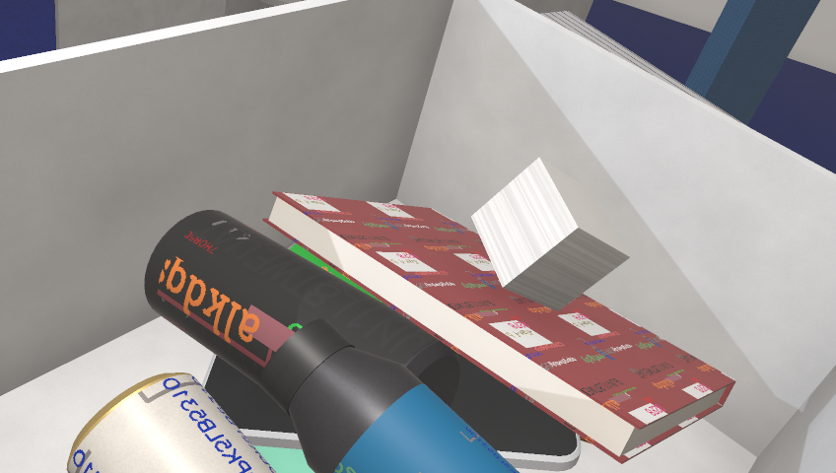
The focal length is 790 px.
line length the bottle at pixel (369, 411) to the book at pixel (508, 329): 75 millimetres
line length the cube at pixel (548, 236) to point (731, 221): 164 millimetres
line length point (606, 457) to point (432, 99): 245 millimetres
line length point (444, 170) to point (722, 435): 237 millimetres
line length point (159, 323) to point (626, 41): 2750 millimetres
